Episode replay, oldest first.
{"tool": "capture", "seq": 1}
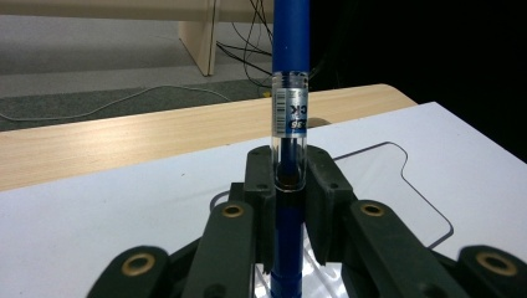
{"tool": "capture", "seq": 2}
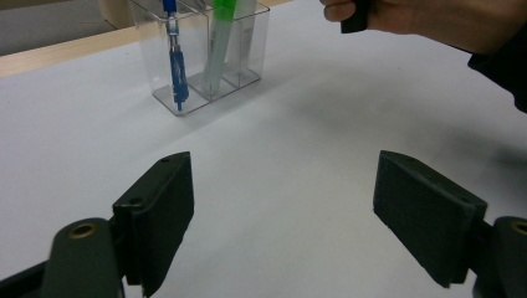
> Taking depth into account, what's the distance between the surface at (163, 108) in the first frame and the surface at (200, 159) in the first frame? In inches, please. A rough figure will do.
around 48 inches
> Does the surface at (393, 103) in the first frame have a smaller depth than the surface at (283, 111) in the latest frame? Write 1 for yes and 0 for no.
0
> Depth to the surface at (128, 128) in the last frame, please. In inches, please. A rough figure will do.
around 10 inches
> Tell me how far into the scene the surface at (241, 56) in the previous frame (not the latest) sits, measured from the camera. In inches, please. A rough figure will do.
around 78 inches
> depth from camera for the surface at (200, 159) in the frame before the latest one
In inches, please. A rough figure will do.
around 10 inches
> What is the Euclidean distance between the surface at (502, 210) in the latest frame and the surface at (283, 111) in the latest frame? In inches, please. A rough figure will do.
around 9 inches
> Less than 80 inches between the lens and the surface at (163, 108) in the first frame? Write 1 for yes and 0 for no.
1
